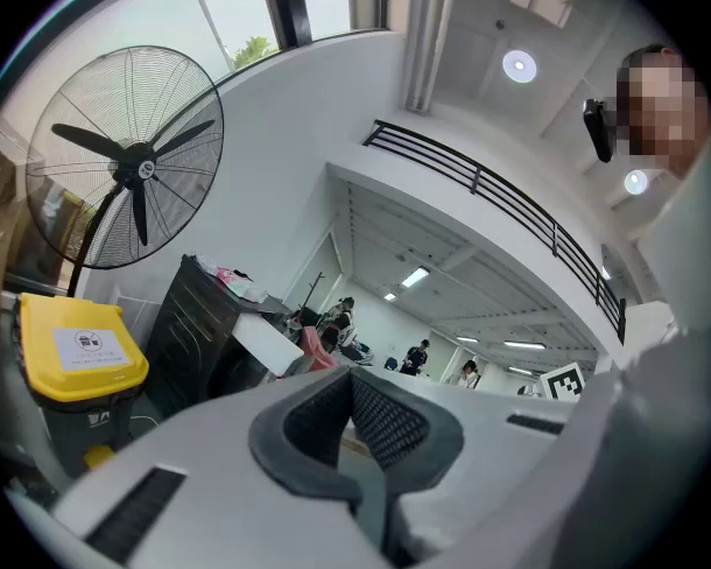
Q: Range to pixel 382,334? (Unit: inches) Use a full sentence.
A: Seen from the camera, pixel 382,334 lies at a depth of 219.9 in.
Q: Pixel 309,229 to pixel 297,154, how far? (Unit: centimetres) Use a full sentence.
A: As the crow flies, pixel 309,229 to pixel 297,154 is 106.7 cm.
